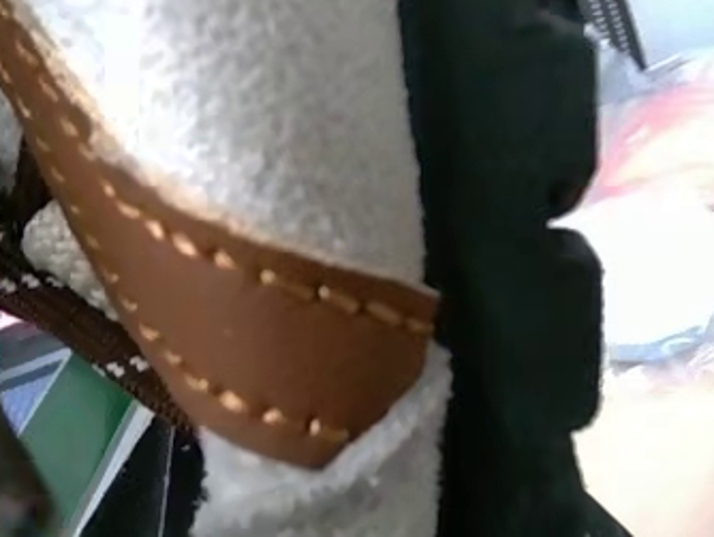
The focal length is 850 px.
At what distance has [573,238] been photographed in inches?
2.60

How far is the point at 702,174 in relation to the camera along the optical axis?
373 mm

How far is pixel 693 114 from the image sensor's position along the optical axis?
1.345 feet

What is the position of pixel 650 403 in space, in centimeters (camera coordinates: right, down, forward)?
(11.2, 5.2, 33.1)

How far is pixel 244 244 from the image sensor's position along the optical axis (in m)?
0.055

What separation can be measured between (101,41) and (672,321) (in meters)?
0.302

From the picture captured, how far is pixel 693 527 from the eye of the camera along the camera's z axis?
278mm

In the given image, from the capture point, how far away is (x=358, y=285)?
2.23 inches

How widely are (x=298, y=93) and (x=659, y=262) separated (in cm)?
29.9

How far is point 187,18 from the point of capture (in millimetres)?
54

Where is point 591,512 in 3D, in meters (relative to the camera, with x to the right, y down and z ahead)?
(0.021, 0.022, 0.077)

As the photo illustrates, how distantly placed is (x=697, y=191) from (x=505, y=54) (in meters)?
0.327

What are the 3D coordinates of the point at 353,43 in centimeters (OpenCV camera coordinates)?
(0.0, -1.5, 5.8)

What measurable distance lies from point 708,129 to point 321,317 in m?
0.378

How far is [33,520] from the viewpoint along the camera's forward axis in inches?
2.32

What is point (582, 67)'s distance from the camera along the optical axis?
0.063 m

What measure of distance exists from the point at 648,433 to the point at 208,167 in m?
0.297
